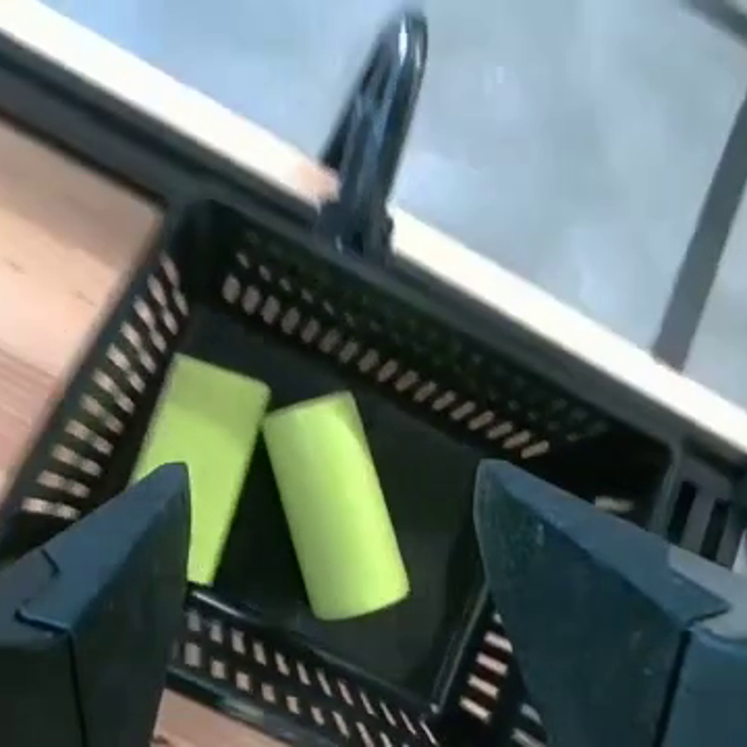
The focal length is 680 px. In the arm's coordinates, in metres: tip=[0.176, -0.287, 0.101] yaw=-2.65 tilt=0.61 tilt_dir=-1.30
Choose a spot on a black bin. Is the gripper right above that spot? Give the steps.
Black bin: at (225, 250)
Spot straight below the gripper: (257, 509)
Error right in the picture ~ -0.015 m
Error up in the picture ~ 0.068 m
Picture right, in the arm's axes = (cos(yaw), sin(yaw)) = (cos(-2.65), sin(-2.65)) = (-0.882, -0.472)
Picture up, in the arm's axes = (-sin(yaw), cos(yaw)) = (0.472, -0.882)
Move = error right * picture right + error up * picture up = -0.015 * (-0.882, -0.472) + 0.068 * (0.472, -0.882) = (0.045, -0.053) m
New position = tip + move = (0.176, -0.287) + (0.045, -0.053) = (0.221, -0.340) m
Length of the move = sqrt(0.045**2 + (-0.053)**2) = 0.070 m
Lined up (within 0.02 m)? 0.070 >= 0.02, so no
